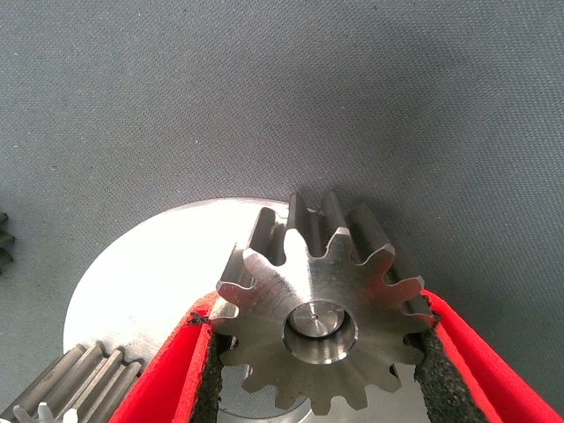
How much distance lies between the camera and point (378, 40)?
9.5 cm

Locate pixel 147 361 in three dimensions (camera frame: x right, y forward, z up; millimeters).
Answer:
(-51, 122, -57)

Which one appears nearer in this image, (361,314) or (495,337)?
(361,314)

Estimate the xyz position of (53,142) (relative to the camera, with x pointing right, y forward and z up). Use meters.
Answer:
(-0.075, 0.107, 0.021)

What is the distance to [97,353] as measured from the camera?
119 mm

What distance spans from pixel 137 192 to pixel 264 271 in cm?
6.4

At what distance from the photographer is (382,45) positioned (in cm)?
9.5

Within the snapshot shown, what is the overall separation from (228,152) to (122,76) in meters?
0.039

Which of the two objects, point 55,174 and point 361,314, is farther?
point 55,174

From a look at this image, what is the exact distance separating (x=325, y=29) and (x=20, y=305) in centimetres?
14.5

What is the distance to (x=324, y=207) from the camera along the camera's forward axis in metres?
0.096

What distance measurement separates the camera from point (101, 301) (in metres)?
0.116

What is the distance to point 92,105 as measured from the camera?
0.104m

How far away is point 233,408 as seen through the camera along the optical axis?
0.442 feet

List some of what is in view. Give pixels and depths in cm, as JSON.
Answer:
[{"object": "larger gear", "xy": [308, 317], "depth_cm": 7.9}]

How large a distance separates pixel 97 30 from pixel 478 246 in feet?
0.446

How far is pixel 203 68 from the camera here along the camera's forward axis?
9.9 centimetres

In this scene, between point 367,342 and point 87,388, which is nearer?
point 367,342
